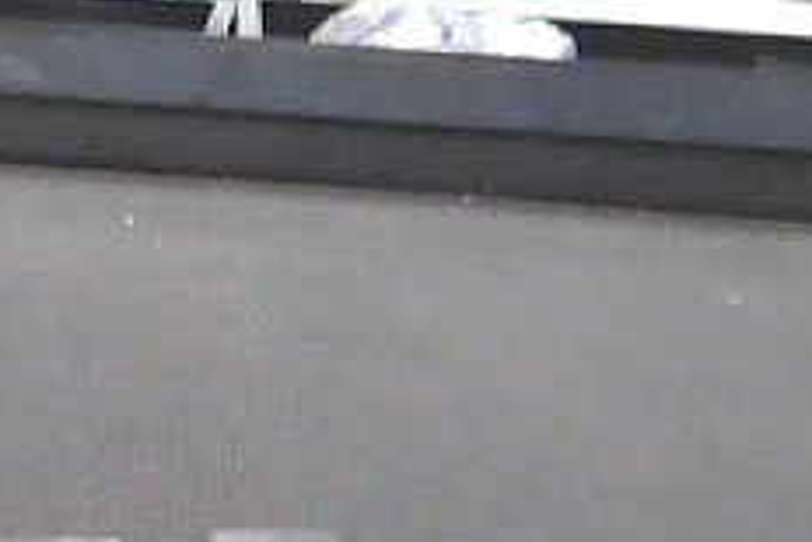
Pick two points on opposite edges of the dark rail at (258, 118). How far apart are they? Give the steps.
Actual size ~ 7.7 cm
Edge pixels: (254, 179), (264, 46)
Apparent size = sqrt((264 - 254)**2 + (179 - 46)**2) = 133 px
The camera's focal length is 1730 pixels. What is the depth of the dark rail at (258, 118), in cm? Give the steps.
Depth = focal length * actual size / apparent size = 1730 * 7.7 / 133 = 100.2 cm
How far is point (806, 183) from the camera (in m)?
0.98
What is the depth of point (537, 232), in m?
0.92
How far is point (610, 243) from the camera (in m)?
0.91
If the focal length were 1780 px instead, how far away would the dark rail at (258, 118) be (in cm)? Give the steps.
Depth = focal length * actual size / apparent size = 1780 * 7.7 / 133 = 103.1 cm
